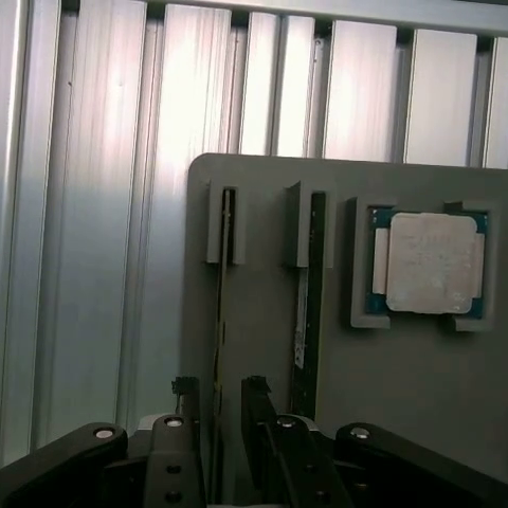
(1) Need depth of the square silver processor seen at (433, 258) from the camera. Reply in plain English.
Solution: The range from the camera to the square silver processor seen at (433, 258) is 17.8 centimeters.
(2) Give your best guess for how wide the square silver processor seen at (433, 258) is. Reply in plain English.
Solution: To grasp the square silver processor seen at (433, 258), the gripper must open about 4.3 centimeters.
